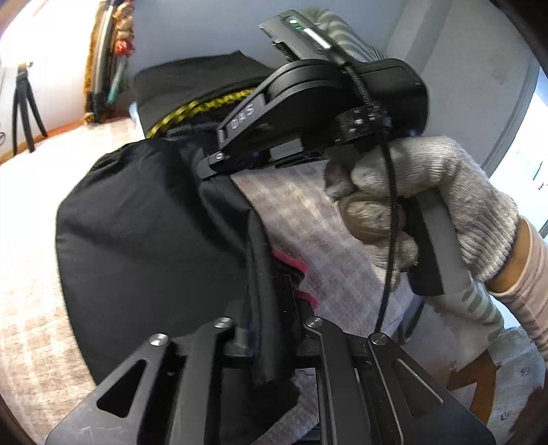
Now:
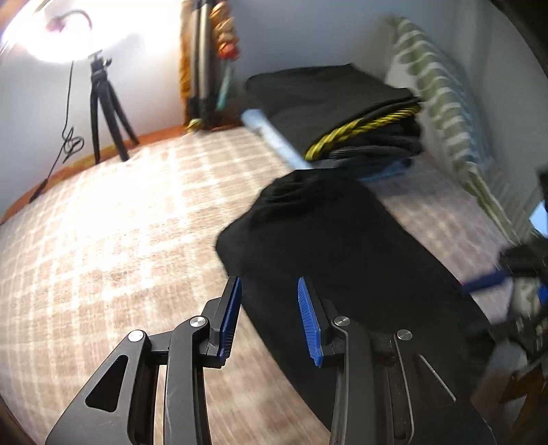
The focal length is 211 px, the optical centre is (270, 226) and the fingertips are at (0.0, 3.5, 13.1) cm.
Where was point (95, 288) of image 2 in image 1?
out of view
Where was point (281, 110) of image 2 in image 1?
[153, 97]
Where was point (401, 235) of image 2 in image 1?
[230, 203]
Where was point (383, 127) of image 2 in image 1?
[229, 105]
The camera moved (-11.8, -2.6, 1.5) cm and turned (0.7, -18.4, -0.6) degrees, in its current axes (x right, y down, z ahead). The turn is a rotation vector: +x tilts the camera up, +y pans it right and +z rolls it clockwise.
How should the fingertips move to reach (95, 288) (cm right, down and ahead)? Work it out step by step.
Match in image 1: out of view, so can't triangulate
Depth ≈ 14.4 cm
Right of the camera ≈ -16.9 cm
Down from the camera ≈ 5.9 cm
From the fingertips = (right, down, depth) - fingertips = (-16.9, 5.9, 14.4) - (0.0, 3.5, 13.1) = (-16.9, 2.4, 1.3) cm
Would closing now pinch that exact spot? no
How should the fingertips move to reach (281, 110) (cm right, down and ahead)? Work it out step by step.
Match in image 1: (153, 97)
Lens distortion: too large to triangulate
Depth ≈ 28.9 cm
Right of the camera ≈ 1.6 cm
Down from the camera ≈ -18.0 cm
From the fingertips = (right, down, depth) - fingertips = (1.6, -18.0, 28.9) - (0.0, 3.5, 13.1) = (1.6, -21.5, 15.8) cm
Would closing now pinch that exact spot? no
